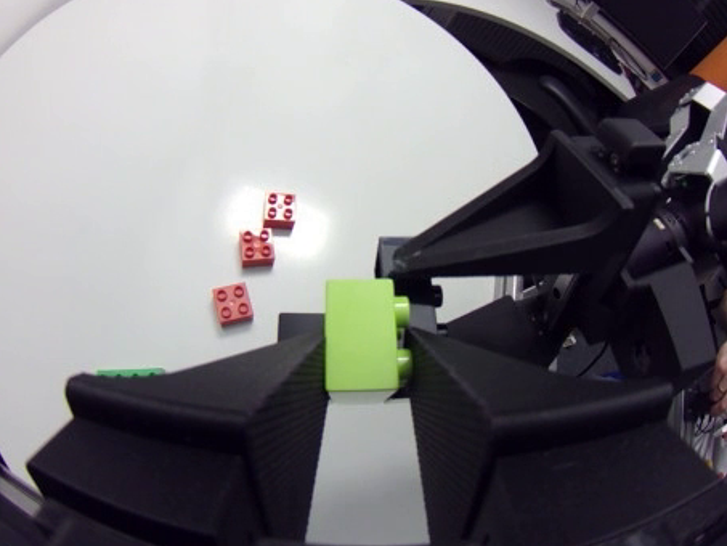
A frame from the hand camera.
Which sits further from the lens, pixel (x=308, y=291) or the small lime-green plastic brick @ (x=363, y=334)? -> Comparing pixel (x=308, y=291) and the small lime-green plastic brick @ (x=363, y=334), the more distant object is pixel (x=308, y=291).
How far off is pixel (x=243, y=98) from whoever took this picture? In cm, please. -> Pixel (x=243, y=98) lies at roughly 40.5 centimeters from the camera.
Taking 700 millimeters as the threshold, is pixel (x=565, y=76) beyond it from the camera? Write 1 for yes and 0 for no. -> 1
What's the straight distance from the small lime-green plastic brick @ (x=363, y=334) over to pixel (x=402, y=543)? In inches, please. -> The small lime-green plastic brick @ (x=363, y=334) and pixel (x=402, y=543) are 12.4 inches apart.
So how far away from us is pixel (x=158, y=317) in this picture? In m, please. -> The distance from the camera to pixel (x=158, y=317) is 0.296 meters.
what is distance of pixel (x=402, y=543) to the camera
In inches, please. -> The distance from the camera to pixel (x=402, y=543) is 11.4 inches.
